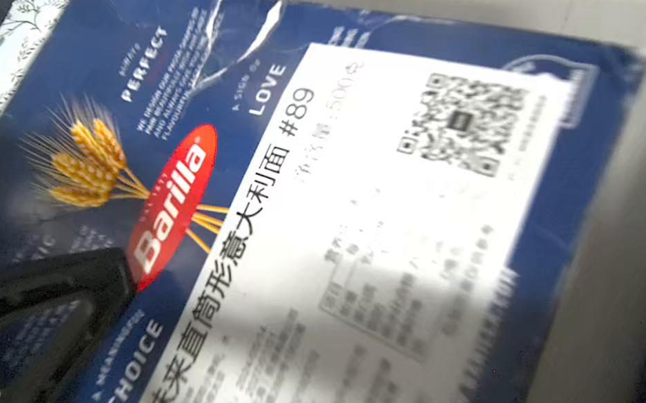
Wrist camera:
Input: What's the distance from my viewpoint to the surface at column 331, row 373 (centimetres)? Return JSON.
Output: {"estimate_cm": 10.0}
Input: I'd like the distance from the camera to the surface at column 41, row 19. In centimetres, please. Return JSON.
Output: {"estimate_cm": 44.9}
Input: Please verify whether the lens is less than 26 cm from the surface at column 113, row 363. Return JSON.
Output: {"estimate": true}
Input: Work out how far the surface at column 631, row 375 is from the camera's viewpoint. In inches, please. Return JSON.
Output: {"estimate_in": 5.9}
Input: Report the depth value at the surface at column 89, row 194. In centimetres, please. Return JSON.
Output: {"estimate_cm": 14.3}
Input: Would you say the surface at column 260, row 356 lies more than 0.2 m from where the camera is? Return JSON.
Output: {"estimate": false}
